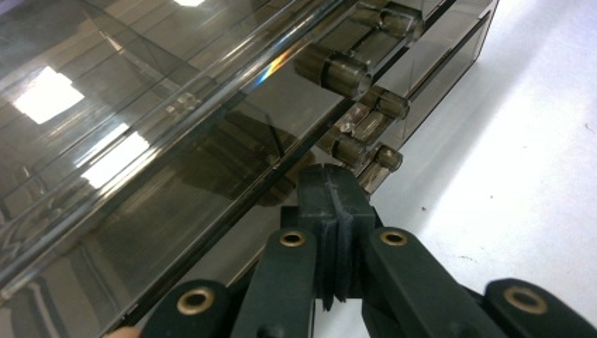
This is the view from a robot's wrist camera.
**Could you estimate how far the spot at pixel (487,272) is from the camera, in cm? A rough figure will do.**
About 13 centimetres

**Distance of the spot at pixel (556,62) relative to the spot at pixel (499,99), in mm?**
About 46 millimetres

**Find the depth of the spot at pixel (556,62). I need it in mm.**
About 180 millimetres

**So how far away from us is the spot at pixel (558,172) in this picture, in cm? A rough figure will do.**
About 15 centimetres

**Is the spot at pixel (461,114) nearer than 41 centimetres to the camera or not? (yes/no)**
Yes

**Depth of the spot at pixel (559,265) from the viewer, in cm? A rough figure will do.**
About 12 centimetres

